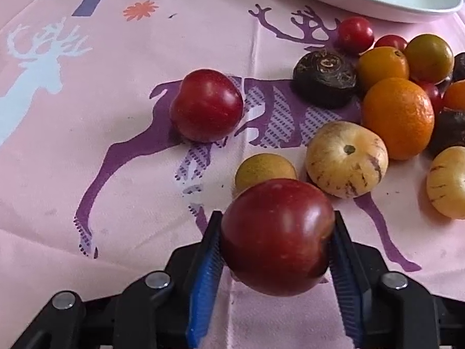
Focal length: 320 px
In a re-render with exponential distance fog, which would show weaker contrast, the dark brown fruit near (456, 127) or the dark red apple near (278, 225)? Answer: The dark brown fruit
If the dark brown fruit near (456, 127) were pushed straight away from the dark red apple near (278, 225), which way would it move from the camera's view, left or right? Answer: Right
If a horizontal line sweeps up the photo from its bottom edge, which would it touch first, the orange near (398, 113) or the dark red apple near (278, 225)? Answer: The dark red apple
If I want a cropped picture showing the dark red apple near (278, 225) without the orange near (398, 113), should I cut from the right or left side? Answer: Right
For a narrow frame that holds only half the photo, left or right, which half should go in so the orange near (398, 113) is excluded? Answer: Left
